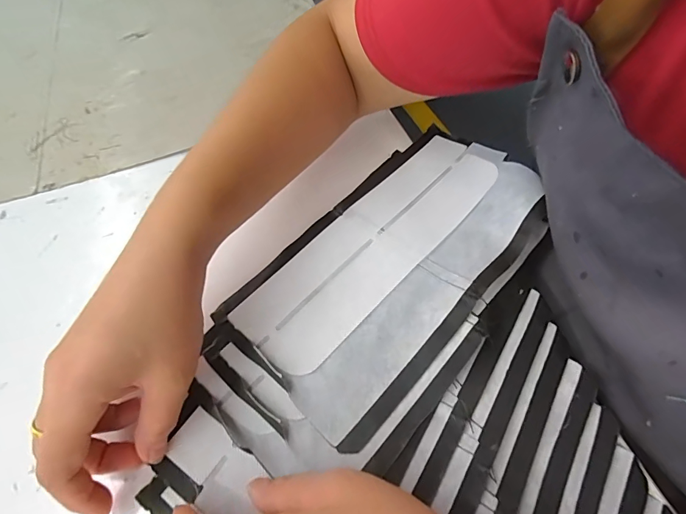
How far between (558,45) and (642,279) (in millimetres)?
113

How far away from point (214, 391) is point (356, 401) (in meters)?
0.084

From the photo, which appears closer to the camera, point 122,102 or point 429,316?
point 429,316

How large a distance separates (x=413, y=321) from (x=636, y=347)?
0.357 ft

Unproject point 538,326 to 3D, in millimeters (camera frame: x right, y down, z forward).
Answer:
(119, 42, 244)

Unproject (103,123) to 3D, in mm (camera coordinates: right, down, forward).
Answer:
(-230, -128, 385)

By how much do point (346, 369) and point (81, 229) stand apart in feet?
0.781

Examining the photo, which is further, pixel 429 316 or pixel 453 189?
pixel 453 189

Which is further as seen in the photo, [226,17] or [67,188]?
[226,17]

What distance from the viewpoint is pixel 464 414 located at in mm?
211

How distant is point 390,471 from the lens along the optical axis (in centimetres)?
20.0

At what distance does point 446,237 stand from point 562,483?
15.3 cm

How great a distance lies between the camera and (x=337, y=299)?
25.4cm

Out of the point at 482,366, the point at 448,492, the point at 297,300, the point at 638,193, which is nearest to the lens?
the point at 638,193

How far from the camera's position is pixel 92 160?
356mm

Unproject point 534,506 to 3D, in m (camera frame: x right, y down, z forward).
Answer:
(0.091, 0.119, 0.191)

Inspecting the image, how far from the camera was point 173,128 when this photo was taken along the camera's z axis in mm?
379

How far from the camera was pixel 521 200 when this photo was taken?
0.905 ft

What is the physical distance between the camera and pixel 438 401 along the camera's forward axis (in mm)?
216

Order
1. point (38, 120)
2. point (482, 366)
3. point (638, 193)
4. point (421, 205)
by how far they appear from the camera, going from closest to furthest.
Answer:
point (638, 193)
point (482, 366)
point (421, 205)
point (38, 120)

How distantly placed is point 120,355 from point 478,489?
0.177 meters

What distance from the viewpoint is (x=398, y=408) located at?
0.705 feet

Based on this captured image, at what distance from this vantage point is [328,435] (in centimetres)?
21.0
